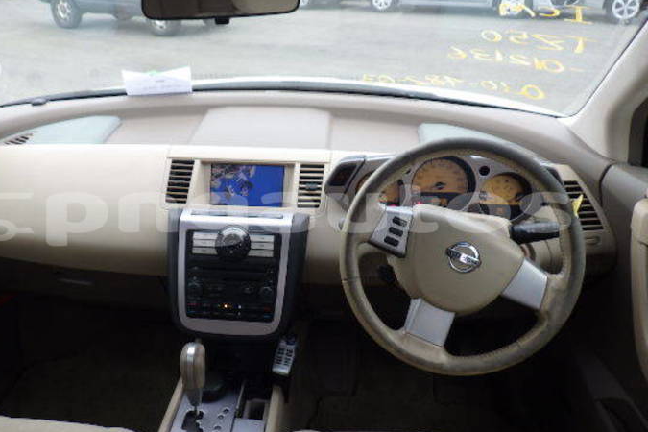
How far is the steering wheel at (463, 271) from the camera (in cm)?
101.3
